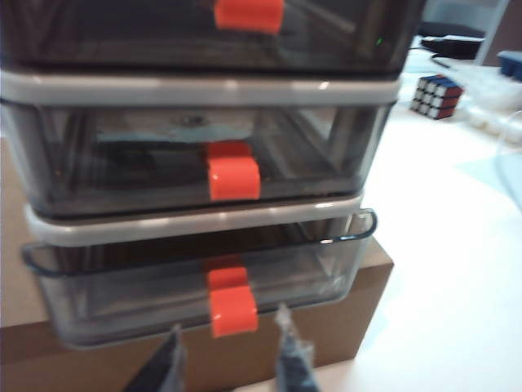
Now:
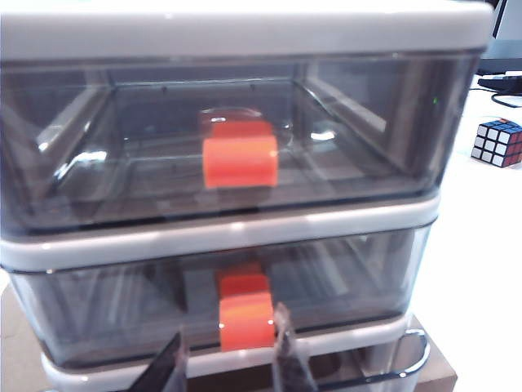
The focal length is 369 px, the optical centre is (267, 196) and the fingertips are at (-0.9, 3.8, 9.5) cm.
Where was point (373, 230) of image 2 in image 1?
[346, 103]
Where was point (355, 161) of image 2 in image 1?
[328, 49]
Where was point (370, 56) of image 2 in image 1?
out of view
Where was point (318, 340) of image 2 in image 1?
[286, 210]
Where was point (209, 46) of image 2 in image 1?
out of view
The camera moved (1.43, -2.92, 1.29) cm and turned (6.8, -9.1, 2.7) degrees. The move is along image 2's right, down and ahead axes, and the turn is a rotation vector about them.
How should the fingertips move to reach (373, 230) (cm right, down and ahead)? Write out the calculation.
Match in image 1: (346, 103)
Lens distortion: small
With the camera's turn undone = (346, 103) rotated by (-6.8, 9.1, -2.7) degrees = (404, 140)
Parallax in y = 140 - 230 = -90 px
Pixels from centre = 140 - 196 = -56 px
Depth = (focal length * move down - pixels from centre * move ahead) / parallax = (369 * (-2.92) - (-56) * 1.29) / (-90) = (-1077.48 - (-72.24)) / (-90) = -1005.24 / (-90) = 11.2 cm
Right of the camera = (x - centre x) * depth / focal length = (373 - 267) * 11.2 / 369 = 3.2 cm
Down from the camera = (y - centre y) * depth / focal length = (230 - 196) * 11.2 / 369 = 1.0 cm
From the fingertips = (right, down, depth) - fingertips = (3.2, 1.0, 11.2) - (-0.9, 3.8, 9.5) = (4.1, -2.8, 1.7) cm
Would the fingertips close on that exact spot? no
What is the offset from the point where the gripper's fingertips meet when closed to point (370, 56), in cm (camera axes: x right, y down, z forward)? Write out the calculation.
Match in image 1: out of view, so can't triangulate
Estimated depth ≈ 9.9 cm
Right of the camera = (x - centre x) * depth / focal length = (370 - 267) * 9.9 / 369 = 2.8 cm
Down from the camera = (y - centre y) * depth / focal length = (56 - 196) * 9.9 / 369 = -3.8 cm
From the fingertips = (right, down, depth) - fingertips = (2.8, -3.8, 9.9) - (-0.9, 3.8, 9.5) = (3.7, -7.6, 0.4) cm
Would the fingertips close on that exact spot? no
